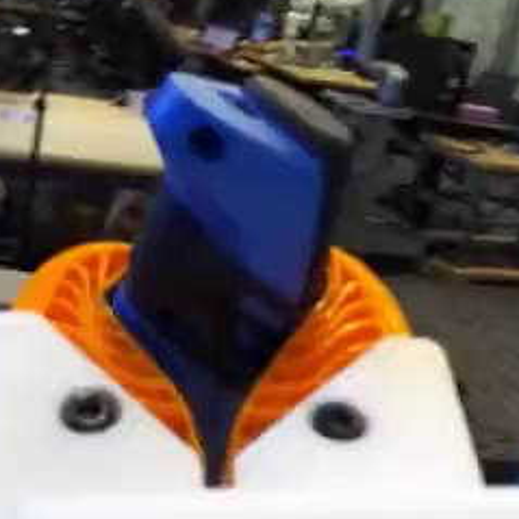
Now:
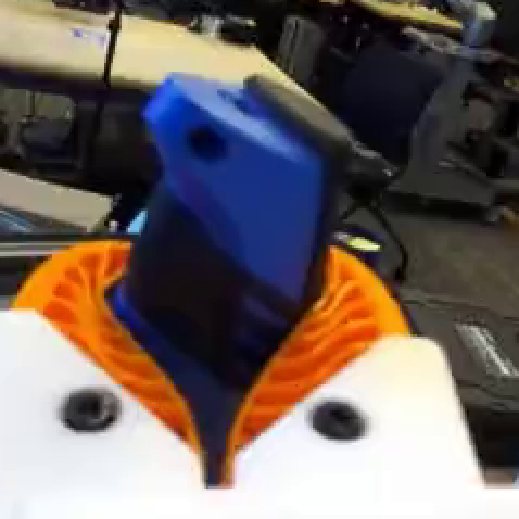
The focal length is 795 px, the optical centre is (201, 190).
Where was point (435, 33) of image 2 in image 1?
[352, 94]
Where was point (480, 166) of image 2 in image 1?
[408, 218]
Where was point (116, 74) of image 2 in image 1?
[45, 152]
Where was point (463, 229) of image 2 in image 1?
[398, 281]
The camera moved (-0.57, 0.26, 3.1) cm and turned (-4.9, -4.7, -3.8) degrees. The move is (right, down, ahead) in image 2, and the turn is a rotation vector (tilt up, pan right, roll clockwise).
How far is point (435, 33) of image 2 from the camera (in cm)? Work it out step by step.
In image 1: (352, 94)
Lens distortion: small
Corrected for the turn = (352, 94) rotated by (4.9, 4.7, 3.8) degrees = (432, 34)
Shift in x = 432 - 435 = -3 px, too small to triangulate
Depth ≈ 375.4 cm
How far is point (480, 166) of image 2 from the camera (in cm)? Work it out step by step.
In image 1: (408, 218)
Lens distortion: small
Corrected for the turn = (408, 218) rotated by (4.9, 4.7, 3.8) degrees = (479, 166)
Shift in x = 479 - 480 = -1 px, too small to triangulate
Depth ≈ 417.2 cm
